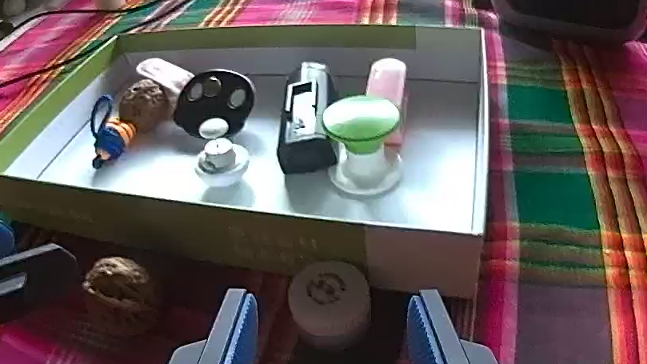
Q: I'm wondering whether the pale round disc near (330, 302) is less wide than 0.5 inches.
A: nope
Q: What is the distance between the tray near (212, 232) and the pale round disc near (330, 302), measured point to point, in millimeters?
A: 53 millimeters
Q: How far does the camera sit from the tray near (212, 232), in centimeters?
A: 17.9 centimeters
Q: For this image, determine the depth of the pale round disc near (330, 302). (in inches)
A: 6.2 inches
